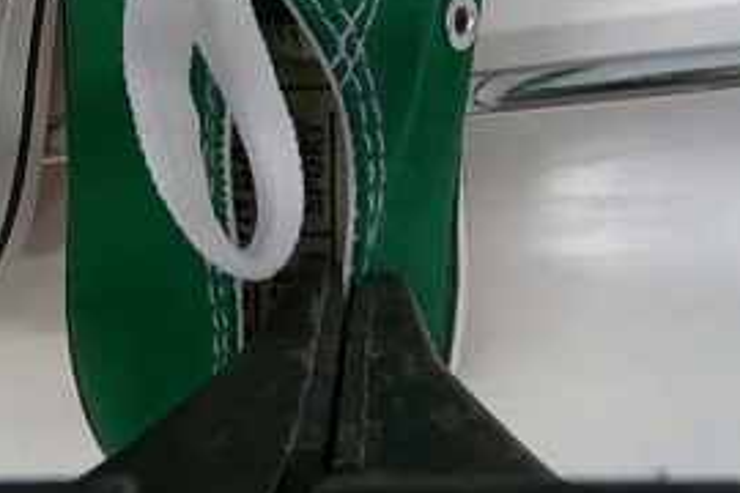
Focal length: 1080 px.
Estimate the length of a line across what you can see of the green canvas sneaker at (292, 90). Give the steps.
Physical span ≈ 5.9 cm
Opposite edges: (71, 94), (468, 87)
Span in pixels = √((468 − 71)² + (94 − 87)²) = 397 px
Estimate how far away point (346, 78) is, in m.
0.128
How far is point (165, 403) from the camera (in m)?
0.151
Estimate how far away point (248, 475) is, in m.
0.078
